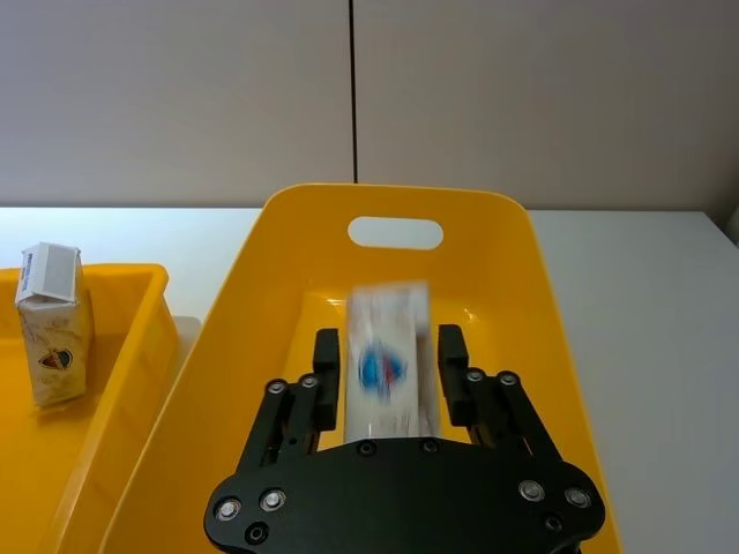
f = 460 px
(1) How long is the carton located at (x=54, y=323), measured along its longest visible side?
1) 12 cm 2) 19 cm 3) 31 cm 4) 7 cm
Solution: 1
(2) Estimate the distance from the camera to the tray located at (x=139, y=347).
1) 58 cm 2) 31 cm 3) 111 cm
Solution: 2
